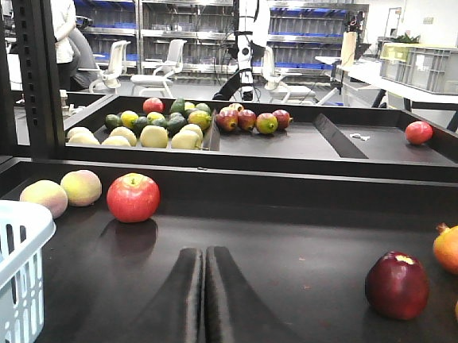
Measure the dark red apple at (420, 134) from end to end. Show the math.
Real size ≈ 7.3 cm
Endpoints: (414, 122), (424, 142)
Apparent size = sqrt((424 - 414)^2 + (142 - 122)^2) = 22 px
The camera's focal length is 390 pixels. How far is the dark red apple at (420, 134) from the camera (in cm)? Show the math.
Distance from the camera = focal length * real size / apparent size = 390 * 7.3 / 22 = 129.4 cm
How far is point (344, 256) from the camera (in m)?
0.67
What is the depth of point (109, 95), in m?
1.60
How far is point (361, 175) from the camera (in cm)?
93.5
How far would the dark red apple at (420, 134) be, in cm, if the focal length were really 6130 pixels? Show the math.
Distance from the camera = focal length * real size / apparent size = 6130 * 7.3 / 22 = 2034.0 cm
